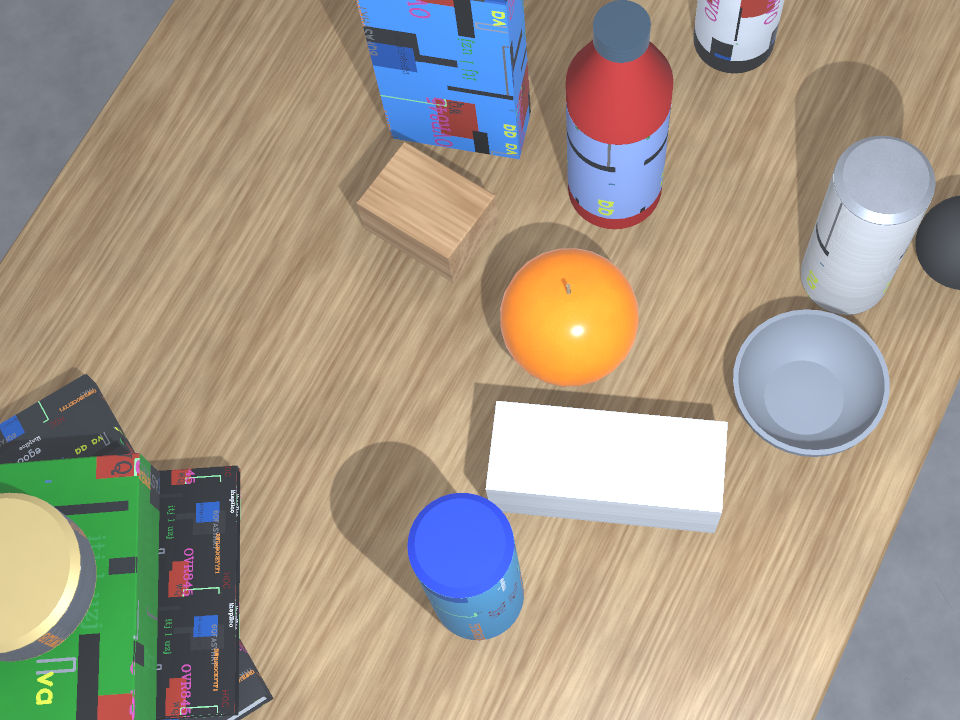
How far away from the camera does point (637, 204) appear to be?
88.2cm

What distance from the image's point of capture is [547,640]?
82.1 centimetres

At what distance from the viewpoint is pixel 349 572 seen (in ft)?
2.766

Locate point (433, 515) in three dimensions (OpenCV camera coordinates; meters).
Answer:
(-0.023, 0.077, 0.714)

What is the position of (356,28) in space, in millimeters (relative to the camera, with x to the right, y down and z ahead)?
(-84, -225, 973)

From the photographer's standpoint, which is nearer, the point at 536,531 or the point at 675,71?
the point at 536,531

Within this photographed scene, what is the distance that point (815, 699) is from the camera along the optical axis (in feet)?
2.625

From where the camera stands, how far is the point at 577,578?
2.732 ft

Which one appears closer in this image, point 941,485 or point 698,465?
point 698,465

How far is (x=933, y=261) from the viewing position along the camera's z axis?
0.847m

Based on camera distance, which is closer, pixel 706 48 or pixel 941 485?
pixel 706 48

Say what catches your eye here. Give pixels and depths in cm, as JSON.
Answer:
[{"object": "bowl", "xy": [811, 383], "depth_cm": 86.0}]

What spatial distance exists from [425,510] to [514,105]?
0.908 feet

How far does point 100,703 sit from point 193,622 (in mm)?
74

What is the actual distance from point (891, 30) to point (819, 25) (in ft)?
0.153

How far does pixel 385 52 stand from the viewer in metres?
0.841

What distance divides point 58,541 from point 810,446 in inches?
16.71

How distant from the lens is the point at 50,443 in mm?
863
